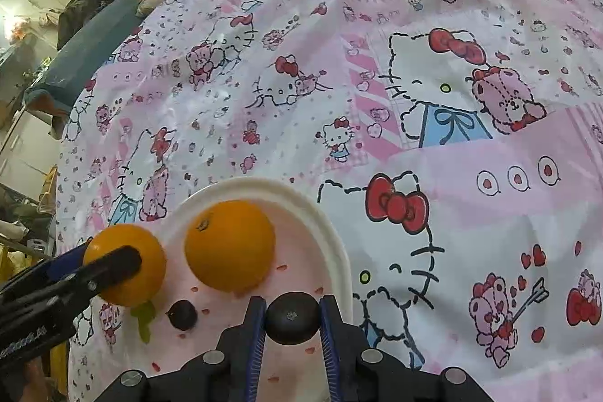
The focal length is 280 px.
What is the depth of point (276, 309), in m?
0.11
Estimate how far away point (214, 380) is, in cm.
6.8
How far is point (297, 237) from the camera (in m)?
0.18
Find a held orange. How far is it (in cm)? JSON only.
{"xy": [149, 282], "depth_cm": 17.0}
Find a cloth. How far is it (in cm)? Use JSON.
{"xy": [484, 160], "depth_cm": 13.4}
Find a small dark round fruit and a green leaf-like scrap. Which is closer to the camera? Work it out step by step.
Small dark round fruit: pixel (293, 317), depth ≈ 10.6 cm
Green leaf-like scrap: pixel (144, 318), depth ≈ 21.2 cm
Comparison: 10.6 < 21.2
Closer to the camera: small dark round fruit
